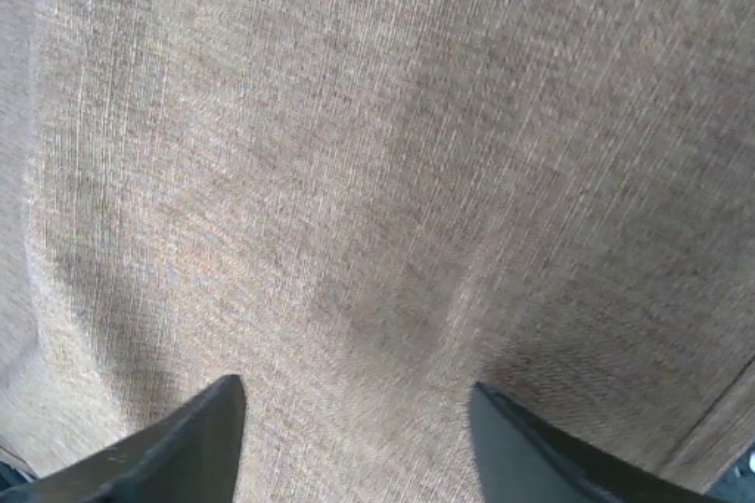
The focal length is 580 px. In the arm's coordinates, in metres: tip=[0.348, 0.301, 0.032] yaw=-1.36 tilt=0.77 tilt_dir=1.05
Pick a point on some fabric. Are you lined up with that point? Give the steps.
Fabric: pixel (370, 186)
Going straight down, the gripper lands at: (395, 364)
Error right in the picture ≈ -0.007 m
Error up in the picture ≈ 0.050 m
Picture right, in the arm's axes = (cos(yaw), sin(yaw)) = (cos(-1.36), sin(-1.36)) = (0.209, -0.978)
Picture up, in the arm's axes = (-sin(yaw), cos(yaw)) = (0.978, 0.209)
Move = error right * picture right + error up * picture up = -0.007 * (0.209, -0.978) + 0.050 * (0.978, 0.209) = (0.047, 0.017) m
New position = tip + move = (0.348, 0.301) + (0.047, 0.017) = (0.395, 0.318) m
Length of the move = sqrt(0.047^2 + 0.017^2) = 0.050 m
Lined up (within 0.02 m)? 0.050 >= 0.02, so no
